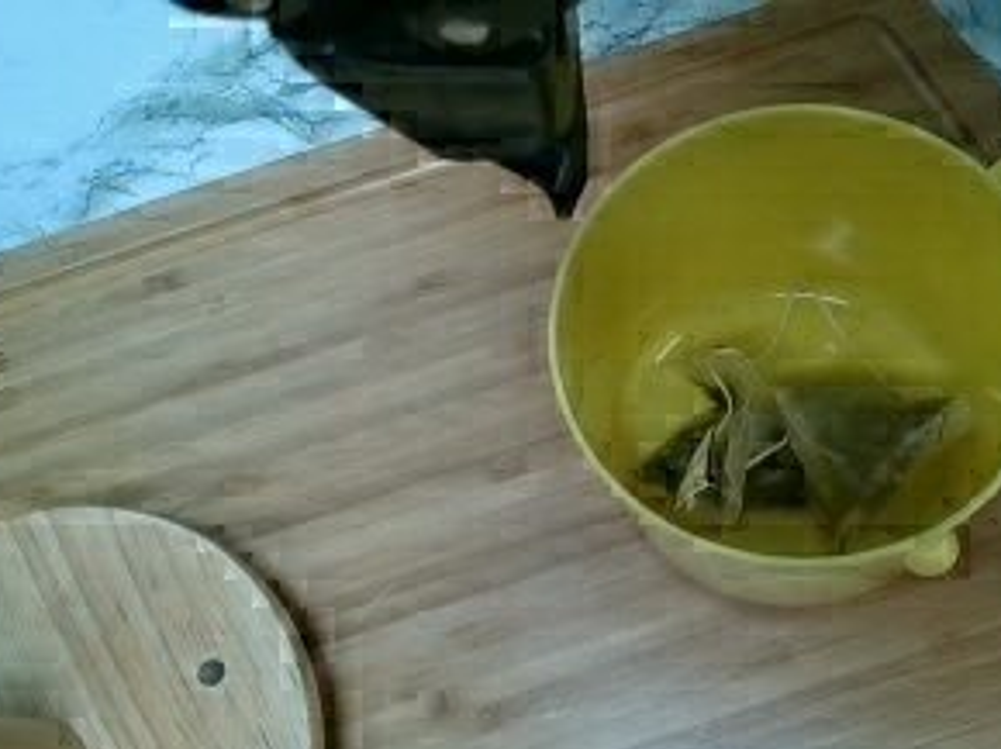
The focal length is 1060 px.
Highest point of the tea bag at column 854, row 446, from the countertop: 1.7 in
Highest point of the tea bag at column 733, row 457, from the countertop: 1.8 in
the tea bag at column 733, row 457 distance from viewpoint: 11.0 in
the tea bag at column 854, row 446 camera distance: 10.9 in
